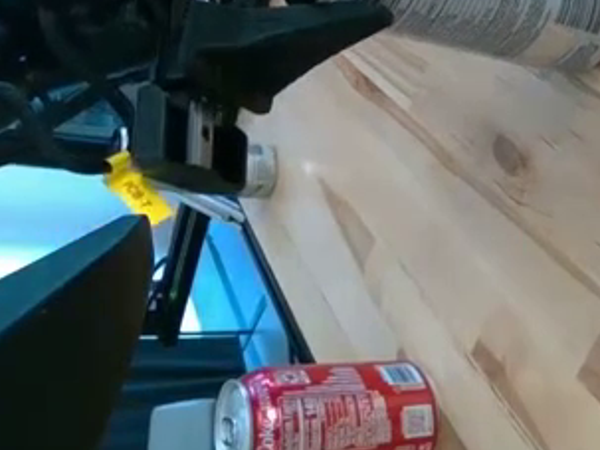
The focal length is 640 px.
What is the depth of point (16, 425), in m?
0.068
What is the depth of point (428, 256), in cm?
42.1
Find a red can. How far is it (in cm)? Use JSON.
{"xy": [321, 425], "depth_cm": 34.7}
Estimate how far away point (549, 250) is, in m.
0.329
